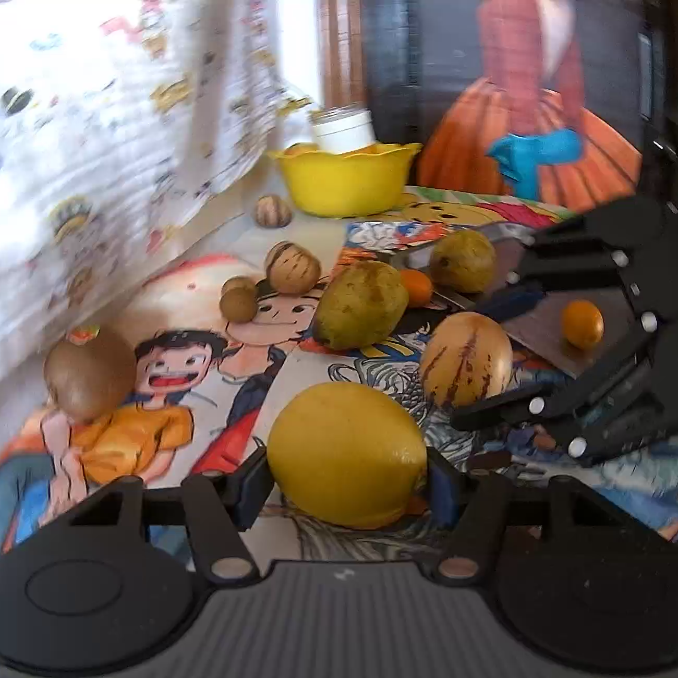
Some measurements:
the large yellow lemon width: 5.5 centimetres
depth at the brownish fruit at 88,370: 18.3 centimetres
